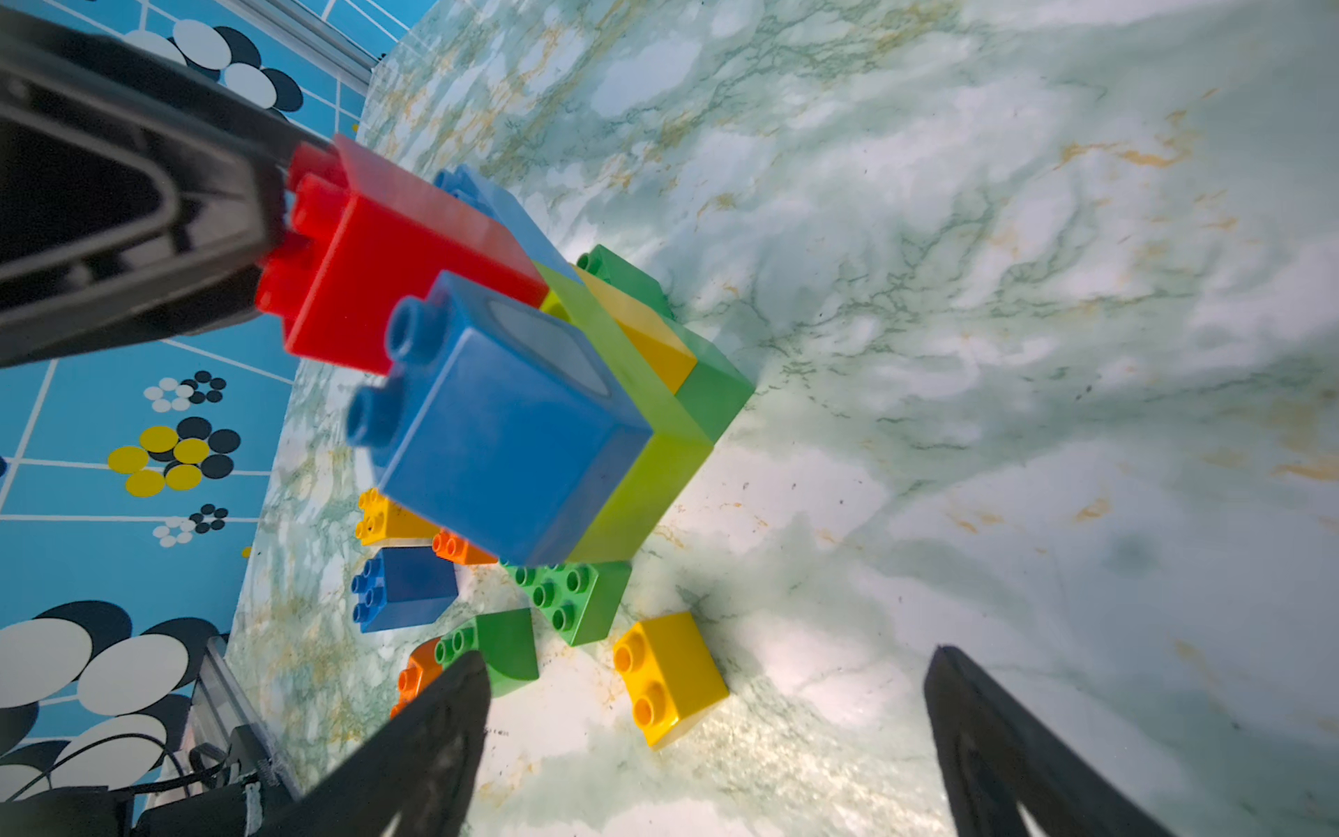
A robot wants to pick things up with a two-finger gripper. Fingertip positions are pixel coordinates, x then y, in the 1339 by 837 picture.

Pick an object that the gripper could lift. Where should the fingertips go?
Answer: [[646, 575], [738, 772]]

